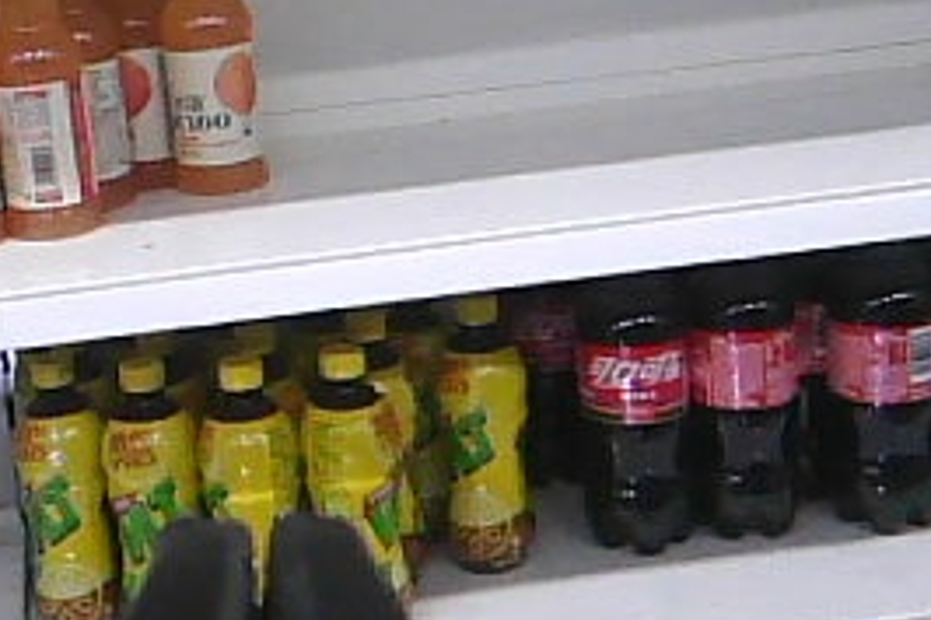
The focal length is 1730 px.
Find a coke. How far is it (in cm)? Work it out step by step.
Location: (631, 317)
Opposite edges: (587, 416), (684, 414)
Size in pixels = sqrt((684 - 587)^2 + (416 - 414)^2) = 97 px
True size: about 6.8 cm
Distance = focal length * true size / size in pixels = 1730 * 6.8 / 97 = 121.3 cm
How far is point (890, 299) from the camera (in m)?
1.216
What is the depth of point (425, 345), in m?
1.236
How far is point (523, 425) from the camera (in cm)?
124.1
